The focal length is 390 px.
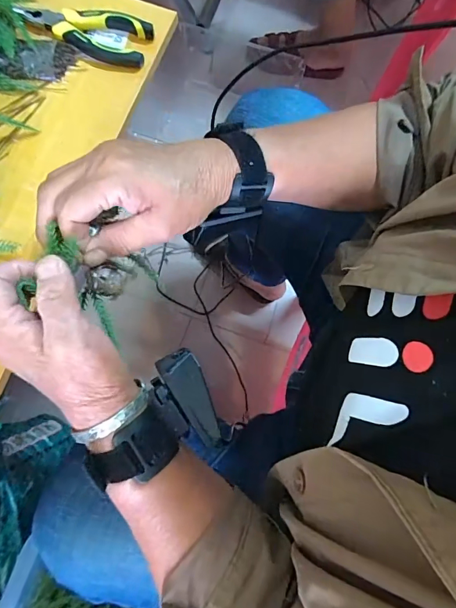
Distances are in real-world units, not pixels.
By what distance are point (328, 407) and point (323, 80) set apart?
0.930 metres

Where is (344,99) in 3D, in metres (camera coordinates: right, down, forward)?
(0.304, -0.541, 0.992)

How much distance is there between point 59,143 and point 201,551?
0.356 metres

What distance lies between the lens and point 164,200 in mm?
244

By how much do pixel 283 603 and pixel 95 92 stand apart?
44.4 cm

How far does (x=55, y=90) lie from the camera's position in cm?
36.9

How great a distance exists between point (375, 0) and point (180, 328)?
932 millimetres

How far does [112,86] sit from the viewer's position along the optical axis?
37.8 cm

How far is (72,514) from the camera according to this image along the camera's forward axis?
0.345m

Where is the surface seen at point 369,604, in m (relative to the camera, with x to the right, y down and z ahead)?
(0.056, 0.119, 0.178)

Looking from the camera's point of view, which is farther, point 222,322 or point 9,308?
point 222,322

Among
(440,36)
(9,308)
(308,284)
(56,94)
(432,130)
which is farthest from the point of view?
(440,36)

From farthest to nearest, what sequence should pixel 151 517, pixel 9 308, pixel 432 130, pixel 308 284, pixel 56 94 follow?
pixel 308 284, pixel 56 94, pixel 432 130, pixel 151 517, pixel 9 308

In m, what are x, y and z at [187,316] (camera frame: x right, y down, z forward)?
(-0.087, 0.020, 0.845)

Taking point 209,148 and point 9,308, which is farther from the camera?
point 209,148

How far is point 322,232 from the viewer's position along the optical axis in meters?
0.406

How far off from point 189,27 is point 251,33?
26.1cm

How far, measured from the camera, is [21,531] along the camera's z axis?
1.933 ft

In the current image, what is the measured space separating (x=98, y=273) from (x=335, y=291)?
8.34 inches

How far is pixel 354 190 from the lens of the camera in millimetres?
311

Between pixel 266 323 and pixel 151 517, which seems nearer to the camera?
pixel 151 517

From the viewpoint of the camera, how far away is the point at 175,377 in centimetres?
29.1

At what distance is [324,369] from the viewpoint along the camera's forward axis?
30.1 cm
